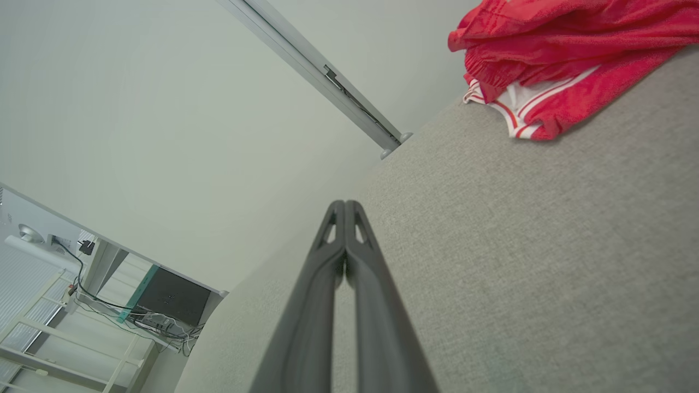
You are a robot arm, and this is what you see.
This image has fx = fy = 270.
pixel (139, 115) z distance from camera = 27.2 inches
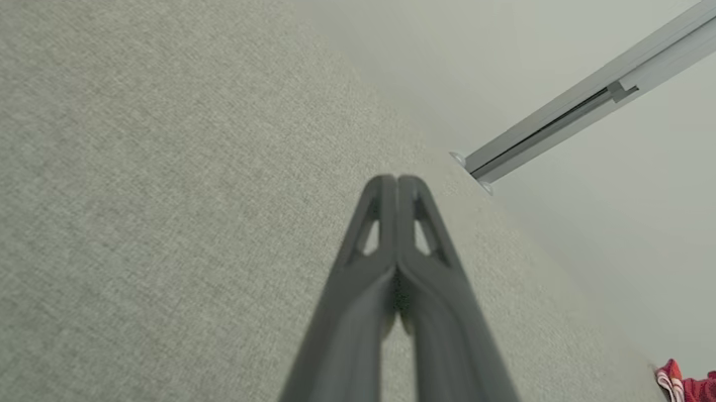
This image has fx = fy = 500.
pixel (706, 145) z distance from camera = 25.8 inches
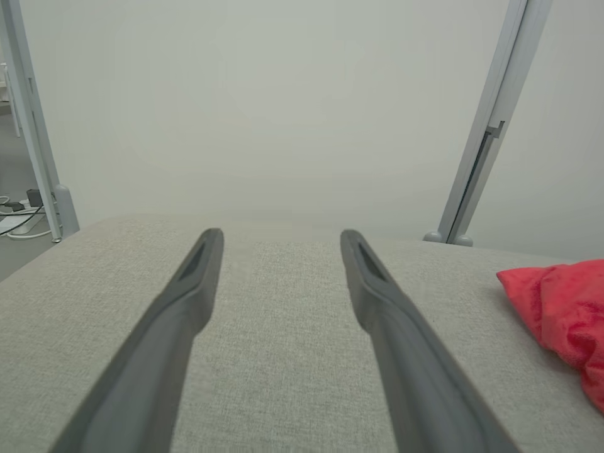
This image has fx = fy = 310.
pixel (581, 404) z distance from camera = 8.8 inches
